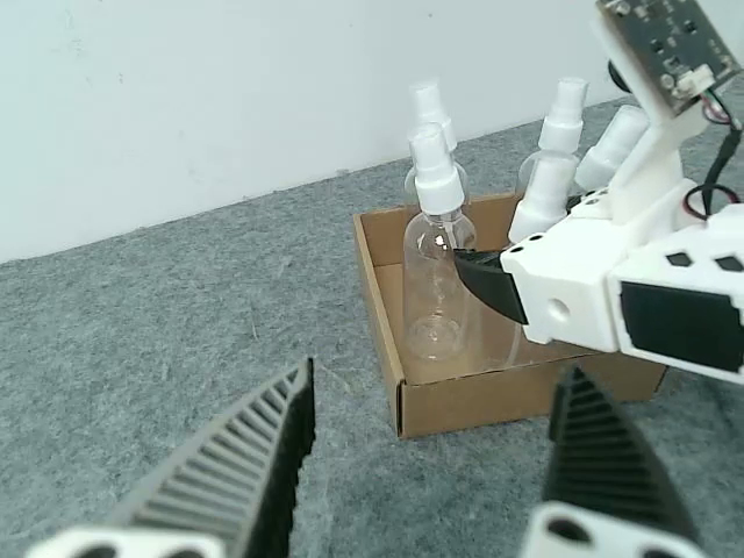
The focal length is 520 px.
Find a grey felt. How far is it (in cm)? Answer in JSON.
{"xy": [135, 334], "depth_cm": 37.0}
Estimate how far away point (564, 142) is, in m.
0.318
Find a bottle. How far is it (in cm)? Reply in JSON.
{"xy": [440, 316], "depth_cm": 31.8}
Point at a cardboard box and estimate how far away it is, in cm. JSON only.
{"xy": [443, 395], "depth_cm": 26.9}
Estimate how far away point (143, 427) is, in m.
0.310
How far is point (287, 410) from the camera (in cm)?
10.4
